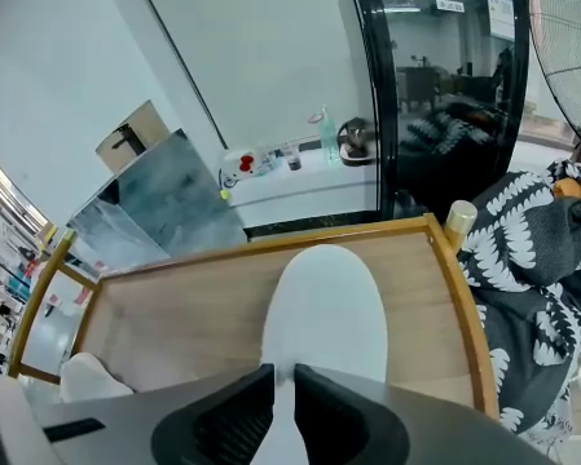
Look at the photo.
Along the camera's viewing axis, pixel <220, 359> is 163 mm out.
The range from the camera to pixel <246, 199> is 1158 mm.
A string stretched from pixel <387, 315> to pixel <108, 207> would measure 797 mm.
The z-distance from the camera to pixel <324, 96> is 903 mm.
